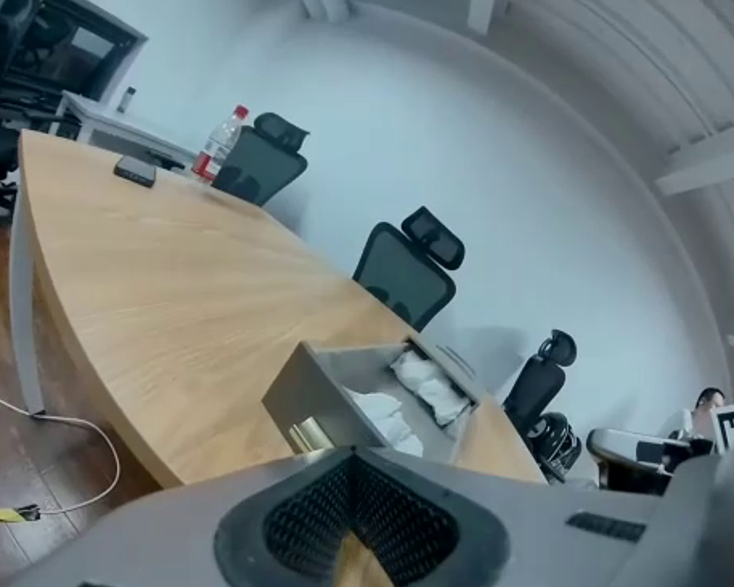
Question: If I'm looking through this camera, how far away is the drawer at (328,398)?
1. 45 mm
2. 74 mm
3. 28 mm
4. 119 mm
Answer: 4

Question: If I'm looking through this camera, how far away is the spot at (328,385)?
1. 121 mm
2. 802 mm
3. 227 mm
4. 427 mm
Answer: 1

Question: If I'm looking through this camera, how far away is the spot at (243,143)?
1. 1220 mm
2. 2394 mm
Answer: 1

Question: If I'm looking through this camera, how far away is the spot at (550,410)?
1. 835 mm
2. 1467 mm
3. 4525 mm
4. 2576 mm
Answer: 2

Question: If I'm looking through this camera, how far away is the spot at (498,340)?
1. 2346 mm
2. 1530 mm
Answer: 2

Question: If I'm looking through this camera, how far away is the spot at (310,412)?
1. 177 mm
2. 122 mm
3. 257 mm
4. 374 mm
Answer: 2

